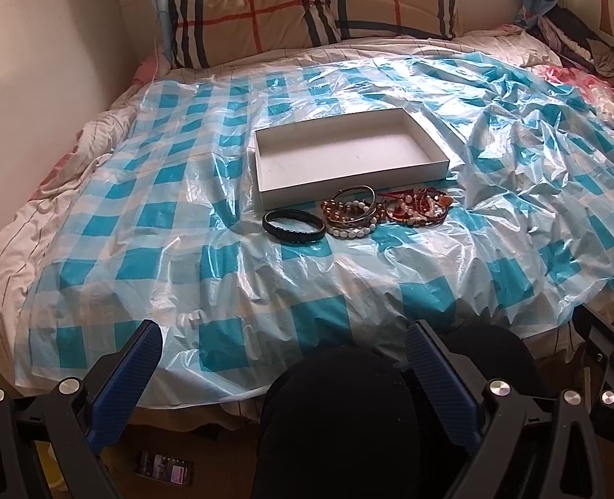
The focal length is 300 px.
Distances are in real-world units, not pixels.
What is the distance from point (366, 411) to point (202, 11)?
4.082 feet

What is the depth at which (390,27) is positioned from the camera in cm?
91.2

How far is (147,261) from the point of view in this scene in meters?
0.349

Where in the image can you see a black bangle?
(293,226)

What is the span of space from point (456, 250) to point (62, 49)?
47.64 inches

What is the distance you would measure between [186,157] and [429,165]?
0.432 m

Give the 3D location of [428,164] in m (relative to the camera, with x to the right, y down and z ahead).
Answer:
(0.180, -0.122, 0.410)

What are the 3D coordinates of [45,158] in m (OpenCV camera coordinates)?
(-0.752, -0.260, 0.602)

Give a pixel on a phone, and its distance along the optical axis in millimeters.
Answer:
(163, 468), 544 millimeters

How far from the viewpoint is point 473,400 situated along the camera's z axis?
0.067 m

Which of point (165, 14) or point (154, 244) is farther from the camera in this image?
point (165, 14)

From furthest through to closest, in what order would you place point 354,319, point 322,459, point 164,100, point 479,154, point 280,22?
point 280,22, point 164,100, point 479,154, point 354,319, point 322,459

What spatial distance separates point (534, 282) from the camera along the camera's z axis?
0.279m

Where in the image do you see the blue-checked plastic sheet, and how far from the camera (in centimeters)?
(166, 213), 42.9 centimeters

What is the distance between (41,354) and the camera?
276mm

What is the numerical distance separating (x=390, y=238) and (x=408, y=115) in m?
0.292

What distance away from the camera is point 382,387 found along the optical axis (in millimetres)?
237

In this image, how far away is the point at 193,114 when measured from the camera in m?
0.697

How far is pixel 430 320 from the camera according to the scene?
11.05 inches

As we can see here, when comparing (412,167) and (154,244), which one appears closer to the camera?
(154,244)

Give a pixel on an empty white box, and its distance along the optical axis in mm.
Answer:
(348, 153), 497 mm
